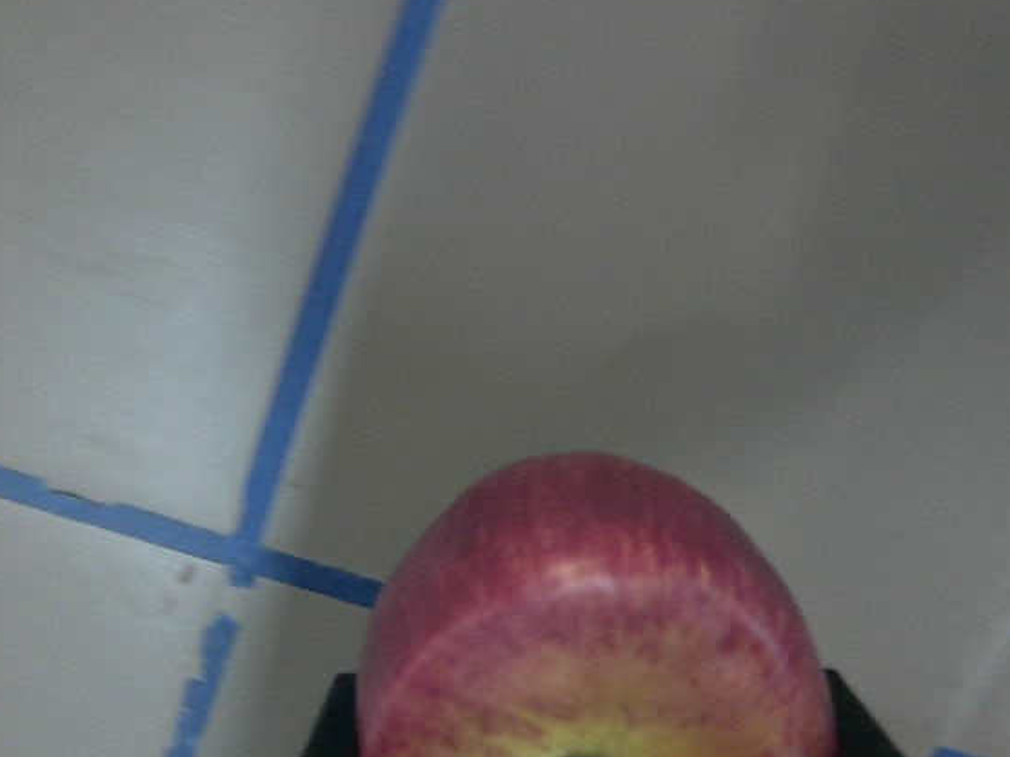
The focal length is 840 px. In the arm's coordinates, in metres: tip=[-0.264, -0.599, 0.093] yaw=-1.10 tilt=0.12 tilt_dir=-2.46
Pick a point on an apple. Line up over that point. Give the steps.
Apple: at (594, 652)
Going straight down, the gripper lands at: (582, 701)
Gap right in the image ≈ -0.001 m
Gap up in the image ≈ 0.023 m
Image right, in the arm's axes = (cos(yaw), sin(yaw)) = (cos(-1.10), sin(-1.10)) = (0.454, -0.891)
Image up, in the arm's axes = (-sin(yaw), cos(yaw)) = (0.891, 0.454)
Move = gap right × image right + gap up × image up = -0.001 × (0.454, -0.891) + 0.023 × (0.891, 0.454) = (0.020, 0.011) m
New position = tip + move = (-0.264, -0.599) + (0.020, 0.011) = (-0.244, -0.588) m
Length of the move = √(0.020² + 0.011²) = 0.023 m
Already lined up (within 0.02 m)? 0.023 ≥ 0.02, so no
